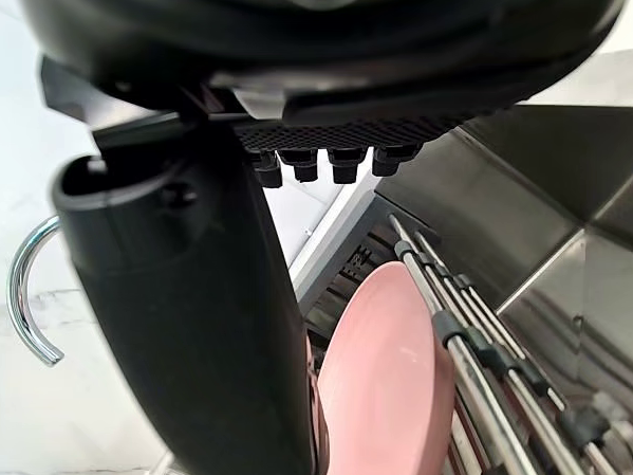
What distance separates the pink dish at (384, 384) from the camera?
24.8 centimeters
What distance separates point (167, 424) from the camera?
6.3 centimeters
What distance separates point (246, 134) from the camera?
7.2 centimeters
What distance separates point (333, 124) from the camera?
6.1 centimeters
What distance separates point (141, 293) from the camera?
5.1 centimeters
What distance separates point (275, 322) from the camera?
6.6 centimeters
